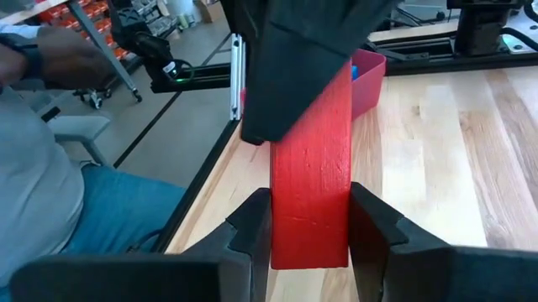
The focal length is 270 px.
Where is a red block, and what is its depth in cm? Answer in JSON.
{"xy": [311, 155], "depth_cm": 9.6}
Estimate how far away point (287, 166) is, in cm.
9.6
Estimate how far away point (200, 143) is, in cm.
180.8
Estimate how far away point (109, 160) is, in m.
1.92
